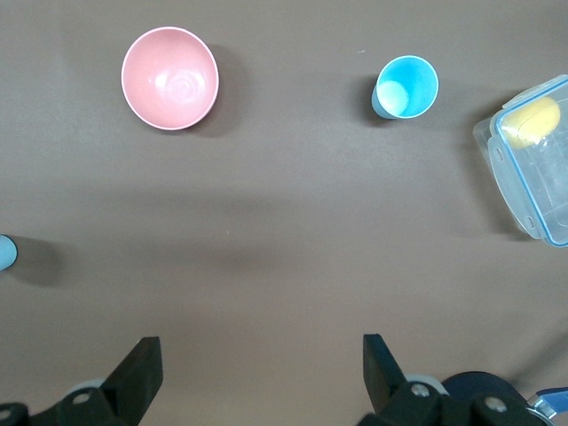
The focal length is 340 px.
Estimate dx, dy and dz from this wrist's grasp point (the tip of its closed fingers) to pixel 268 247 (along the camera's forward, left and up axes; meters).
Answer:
(0.377, 0.017, 0.008)

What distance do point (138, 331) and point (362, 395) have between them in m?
0.392

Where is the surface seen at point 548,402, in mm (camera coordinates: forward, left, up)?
(480, -369, -264)

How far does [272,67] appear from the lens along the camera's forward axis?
19.79 inches

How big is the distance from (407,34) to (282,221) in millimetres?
327

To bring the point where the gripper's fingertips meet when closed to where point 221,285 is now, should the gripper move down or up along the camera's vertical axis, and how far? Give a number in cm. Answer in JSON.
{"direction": "down", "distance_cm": 5.5}

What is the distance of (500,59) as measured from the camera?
486 mm

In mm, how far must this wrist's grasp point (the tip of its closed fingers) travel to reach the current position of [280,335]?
422

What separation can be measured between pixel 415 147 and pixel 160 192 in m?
0.396

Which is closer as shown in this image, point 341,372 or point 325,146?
point 325,146

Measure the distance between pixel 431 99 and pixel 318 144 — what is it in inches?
6.51

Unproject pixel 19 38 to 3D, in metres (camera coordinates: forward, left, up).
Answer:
(0.514, 0.402, 0.265)

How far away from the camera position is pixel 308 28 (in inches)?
19.41

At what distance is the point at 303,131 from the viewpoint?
0.513 metres

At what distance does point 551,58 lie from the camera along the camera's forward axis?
0.483m

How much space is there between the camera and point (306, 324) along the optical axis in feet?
1.828

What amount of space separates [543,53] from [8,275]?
35.33 inches

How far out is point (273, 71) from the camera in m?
0.503

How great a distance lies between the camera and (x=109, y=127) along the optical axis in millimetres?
526

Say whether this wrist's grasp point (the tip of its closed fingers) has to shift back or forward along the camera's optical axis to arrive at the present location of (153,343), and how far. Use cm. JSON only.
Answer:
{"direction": "back", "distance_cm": 2.2}

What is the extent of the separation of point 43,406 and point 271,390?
40.6 centimetres

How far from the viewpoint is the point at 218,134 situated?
52.0cm

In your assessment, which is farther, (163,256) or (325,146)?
(163,256)

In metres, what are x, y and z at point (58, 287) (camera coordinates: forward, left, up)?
(0.569, 0.381, -0.123)
